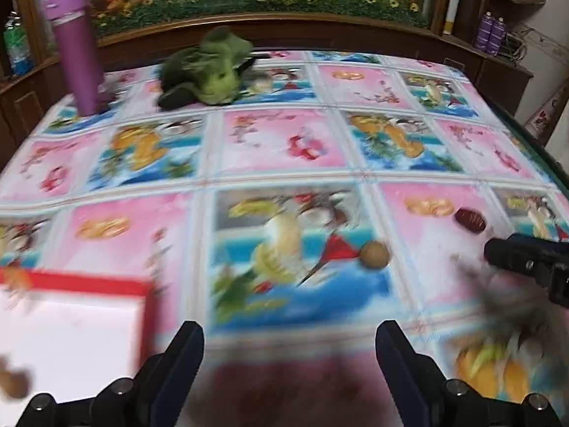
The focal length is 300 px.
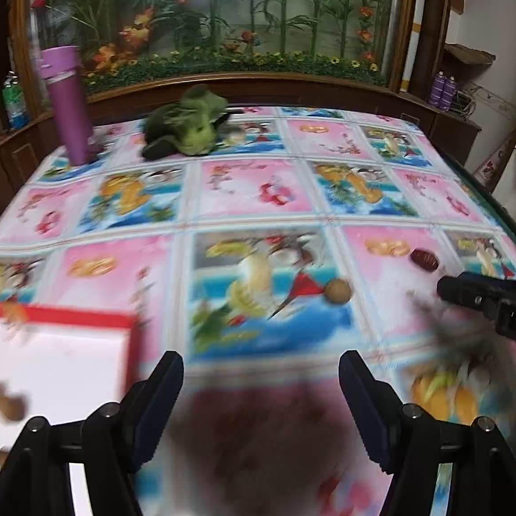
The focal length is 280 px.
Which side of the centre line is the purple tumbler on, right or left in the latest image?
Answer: Left
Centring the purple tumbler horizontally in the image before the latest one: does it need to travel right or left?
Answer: Right
